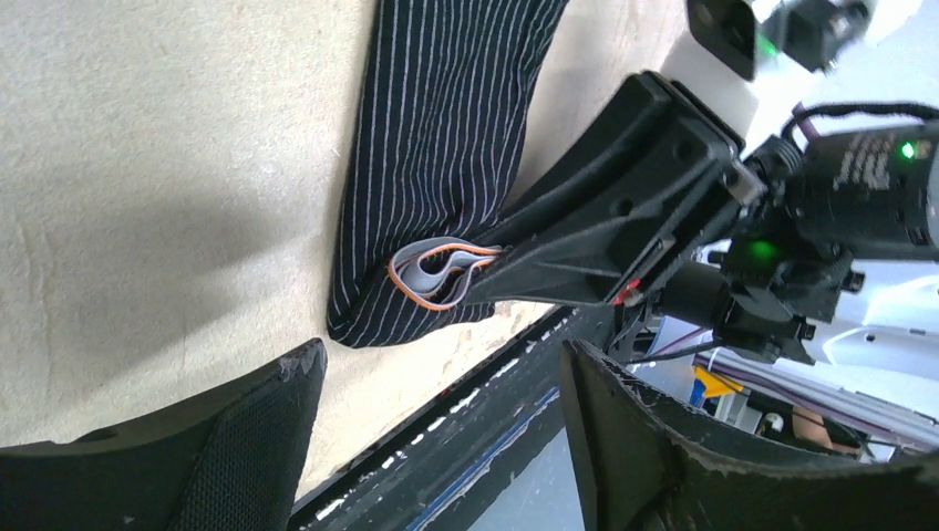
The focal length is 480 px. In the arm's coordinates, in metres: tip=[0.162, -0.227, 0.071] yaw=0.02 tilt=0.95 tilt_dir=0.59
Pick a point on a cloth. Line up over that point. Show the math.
Cloth: at (457, 50)
Spot straight below the gripper: (335, 295)
Error right in the picture ≈ 0.061 m
Error up in the picture ≈ 0.090 m
Picture right, in the arm's axes = (cos(yaw), sin(yaw)) = (cos(0.02), sin(0.02)) = (1.000, 0.020)
Picture up, in the arm's axes = (-sin(yaw), cos(yaw)) = (-0.020, 1.000)
Move = error right × picture right + error up × picture up = 0.061 × (1.000, 0.020) + 0.090 × (-0.020, 1.000) = (0.059, 0.091) m
Goal = tip + move = (0.162, -0.227) + (0.059, 0.091) = (0.221, -0.136) m
Distance to move = √(0.059² + 0.091²) = 0.108 m
Lined up to begin with (within 0.02 m)? 0.108 ≥ 0.02, so no
